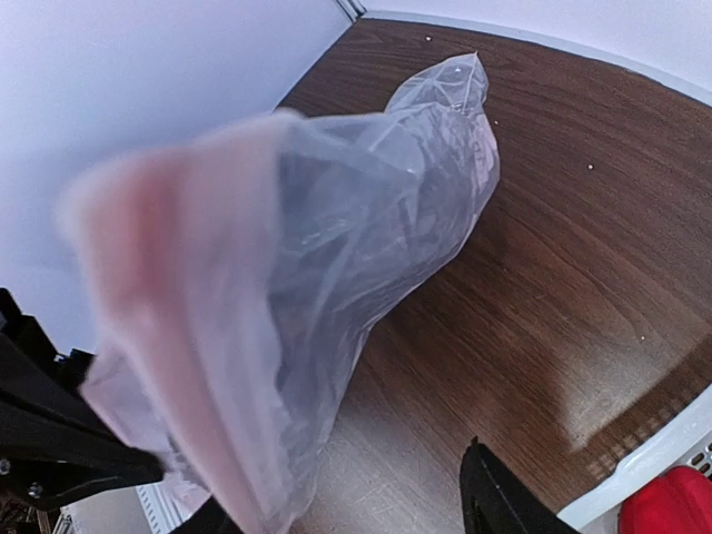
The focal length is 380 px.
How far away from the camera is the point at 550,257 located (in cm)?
28.1

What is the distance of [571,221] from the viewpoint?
280mm

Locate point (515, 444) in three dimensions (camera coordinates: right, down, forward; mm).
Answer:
(115, 134, 244)

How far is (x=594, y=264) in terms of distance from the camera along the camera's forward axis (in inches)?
10.19

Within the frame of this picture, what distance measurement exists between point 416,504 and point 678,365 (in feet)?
0.750

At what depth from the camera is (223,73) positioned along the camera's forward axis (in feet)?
1.842

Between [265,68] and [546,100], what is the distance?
0.488 metres

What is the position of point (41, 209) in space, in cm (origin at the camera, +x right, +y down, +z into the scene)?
(-53.7, -9.2, 47.1)

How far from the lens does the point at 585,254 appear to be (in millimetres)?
265

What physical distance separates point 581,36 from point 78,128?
2.343 feet

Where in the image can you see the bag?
[334, 224]

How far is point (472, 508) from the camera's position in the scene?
80 mm

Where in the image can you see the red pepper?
(669, 506)

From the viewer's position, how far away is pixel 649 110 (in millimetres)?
266

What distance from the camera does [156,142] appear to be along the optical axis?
0.552 metres

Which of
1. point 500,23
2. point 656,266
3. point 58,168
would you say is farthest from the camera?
point 58,168

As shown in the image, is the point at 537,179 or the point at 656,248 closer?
the point at 656,248

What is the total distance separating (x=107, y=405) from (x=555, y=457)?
27.3 centimetres

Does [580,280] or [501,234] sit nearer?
[580,280]
